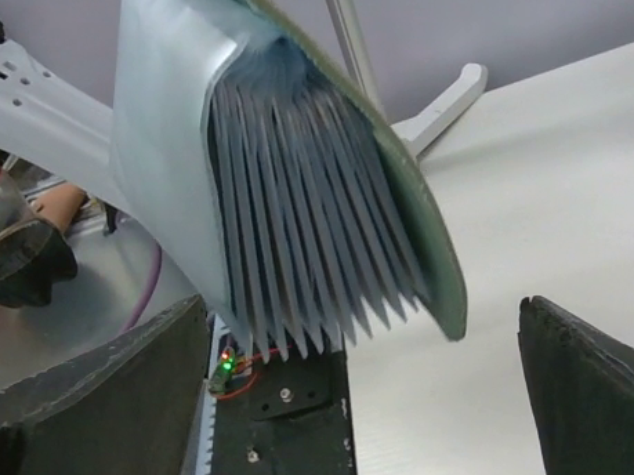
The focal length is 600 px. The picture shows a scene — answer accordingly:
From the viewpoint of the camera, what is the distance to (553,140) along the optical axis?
59.7cm

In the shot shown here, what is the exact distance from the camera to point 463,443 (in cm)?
41.0

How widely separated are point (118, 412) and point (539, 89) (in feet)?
2.20

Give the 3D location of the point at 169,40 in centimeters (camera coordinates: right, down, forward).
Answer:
(-2.9, -3.9, 12.1)

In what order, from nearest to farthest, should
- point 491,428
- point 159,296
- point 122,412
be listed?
point 122,412 < point 491,428 < point 159,296

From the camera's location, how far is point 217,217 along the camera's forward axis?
4.58 inches

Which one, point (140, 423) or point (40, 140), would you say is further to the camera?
point (40, 140)

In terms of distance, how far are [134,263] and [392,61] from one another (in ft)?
1.28

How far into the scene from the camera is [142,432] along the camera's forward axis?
107 millimetres

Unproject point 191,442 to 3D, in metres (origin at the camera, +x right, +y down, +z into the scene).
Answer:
(-0.102, 0.169, 0.501)

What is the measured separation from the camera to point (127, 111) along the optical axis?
0.463 feet

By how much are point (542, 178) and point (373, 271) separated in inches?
19.54

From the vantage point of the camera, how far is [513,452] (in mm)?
392

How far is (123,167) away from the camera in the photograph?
5.99 inches

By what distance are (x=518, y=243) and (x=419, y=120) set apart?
21.6 centimetres

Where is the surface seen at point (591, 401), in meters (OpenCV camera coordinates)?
(0.046, 0.027, 0.096)

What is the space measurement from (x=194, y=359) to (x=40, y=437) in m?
0.06

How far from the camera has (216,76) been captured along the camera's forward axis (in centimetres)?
10.7

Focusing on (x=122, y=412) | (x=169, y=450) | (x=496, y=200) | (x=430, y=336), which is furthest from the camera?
(x=496, y=200)

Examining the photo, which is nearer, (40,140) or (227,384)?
(40,140)

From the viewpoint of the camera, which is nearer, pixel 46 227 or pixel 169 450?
pixel 169 450

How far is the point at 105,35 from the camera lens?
69.7 cm

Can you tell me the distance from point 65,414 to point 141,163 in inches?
2.76
